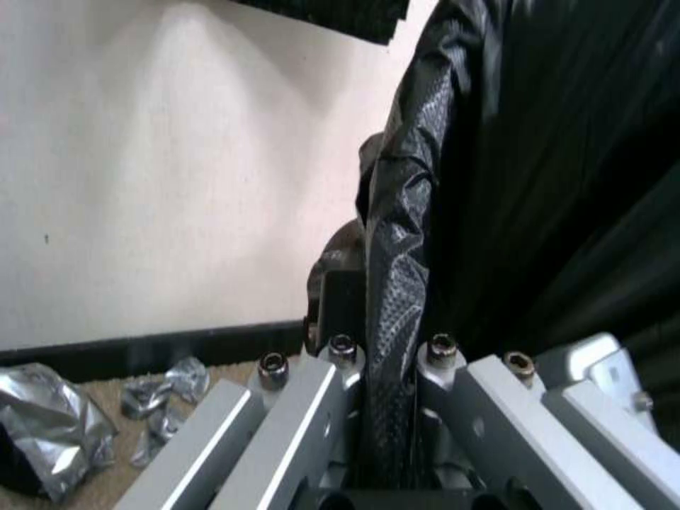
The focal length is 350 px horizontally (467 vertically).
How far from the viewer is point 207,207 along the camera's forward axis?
42.2 cm

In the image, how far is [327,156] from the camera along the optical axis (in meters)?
0.449

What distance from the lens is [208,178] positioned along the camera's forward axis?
16.04 inches

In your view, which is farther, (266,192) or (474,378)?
(266,192)

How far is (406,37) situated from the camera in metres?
0.418

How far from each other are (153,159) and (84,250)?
0.376 ft

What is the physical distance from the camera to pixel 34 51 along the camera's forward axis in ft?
1.009

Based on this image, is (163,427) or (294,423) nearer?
(294,423)

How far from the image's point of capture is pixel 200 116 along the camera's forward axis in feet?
1.236

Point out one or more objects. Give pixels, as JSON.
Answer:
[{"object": "film", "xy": [397, 305]}]

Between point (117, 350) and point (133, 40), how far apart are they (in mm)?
294

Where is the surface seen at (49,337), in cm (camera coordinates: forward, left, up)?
(41.9, 35.2, -7.4)

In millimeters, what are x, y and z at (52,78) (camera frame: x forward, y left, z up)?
(319, 265, 125)

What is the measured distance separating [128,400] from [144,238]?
0.545 ft

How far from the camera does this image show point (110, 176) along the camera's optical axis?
14.57 inches

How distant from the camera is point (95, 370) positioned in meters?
0.450

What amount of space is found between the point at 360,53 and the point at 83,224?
1.132 feet

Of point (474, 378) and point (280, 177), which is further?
point (280, 177)
